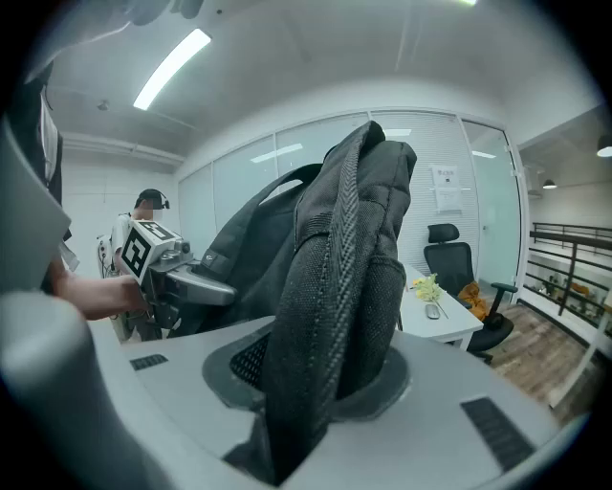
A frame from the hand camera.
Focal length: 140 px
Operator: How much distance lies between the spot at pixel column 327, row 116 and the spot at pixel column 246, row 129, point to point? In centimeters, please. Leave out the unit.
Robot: 110.6
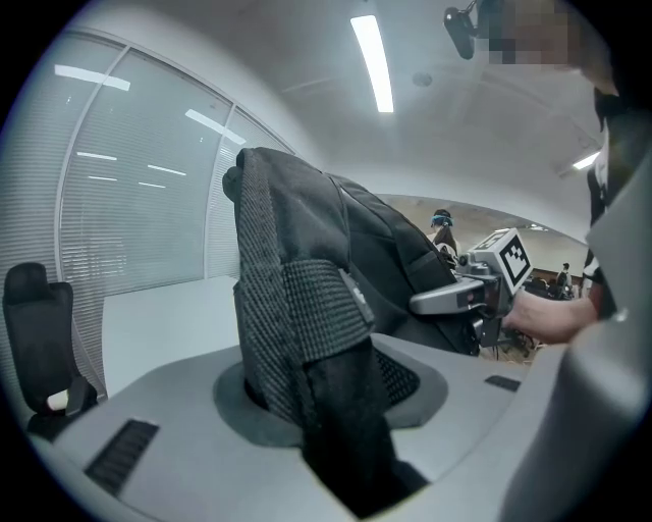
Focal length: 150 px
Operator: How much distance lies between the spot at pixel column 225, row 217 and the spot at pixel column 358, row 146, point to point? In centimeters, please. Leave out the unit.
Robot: 277.8
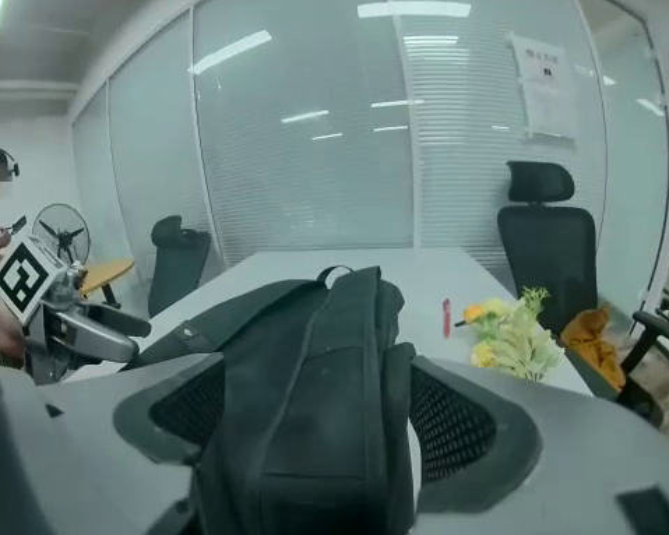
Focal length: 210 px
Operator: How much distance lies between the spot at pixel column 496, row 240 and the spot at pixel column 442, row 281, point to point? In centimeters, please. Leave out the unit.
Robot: 50.3
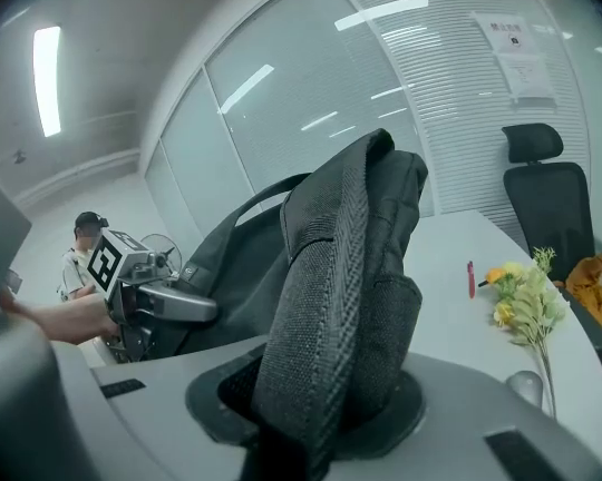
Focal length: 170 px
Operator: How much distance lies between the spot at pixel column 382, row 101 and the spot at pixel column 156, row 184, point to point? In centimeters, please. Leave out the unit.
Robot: 284.0
